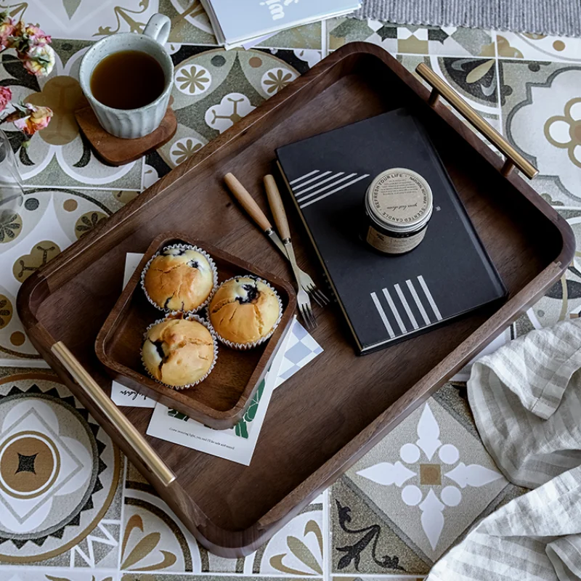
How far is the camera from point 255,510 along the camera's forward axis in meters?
0.80

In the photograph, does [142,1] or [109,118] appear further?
[142,1]

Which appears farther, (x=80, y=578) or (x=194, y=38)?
(x=194, y=38)

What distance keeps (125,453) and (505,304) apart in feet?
1.61

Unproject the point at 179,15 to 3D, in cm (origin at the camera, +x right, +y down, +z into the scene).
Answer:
(-17, -42, 108)

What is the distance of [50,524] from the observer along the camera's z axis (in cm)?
85

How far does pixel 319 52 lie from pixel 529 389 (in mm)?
581

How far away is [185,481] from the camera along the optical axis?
0.81m

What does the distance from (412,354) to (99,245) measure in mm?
406

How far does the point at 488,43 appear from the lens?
1108 mm

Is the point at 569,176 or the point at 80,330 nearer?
the point at 80,330

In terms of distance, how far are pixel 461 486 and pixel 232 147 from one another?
523mm

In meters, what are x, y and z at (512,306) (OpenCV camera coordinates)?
(0.27, 0.02, 0.85)

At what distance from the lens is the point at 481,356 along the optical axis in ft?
3.02

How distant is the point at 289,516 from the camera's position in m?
0.80

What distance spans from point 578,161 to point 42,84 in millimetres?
798

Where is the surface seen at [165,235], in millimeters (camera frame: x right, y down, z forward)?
(-148, -65, 841)

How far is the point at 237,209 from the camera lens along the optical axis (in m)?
0.93

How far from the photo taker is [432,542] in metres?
0.86

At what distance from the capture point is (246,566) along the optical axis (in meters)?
0.85

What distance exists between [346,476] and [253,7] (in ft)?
2.30
